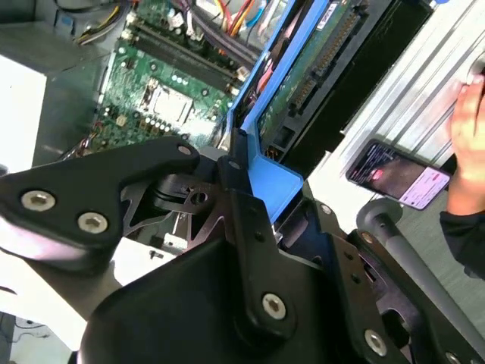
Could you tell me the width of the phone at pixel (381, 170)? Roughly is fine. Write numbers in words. Seventy-five millimetres.
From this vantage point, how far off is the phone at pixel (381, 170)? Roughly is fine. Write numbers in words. Four hundred seventy-seven millimetres.
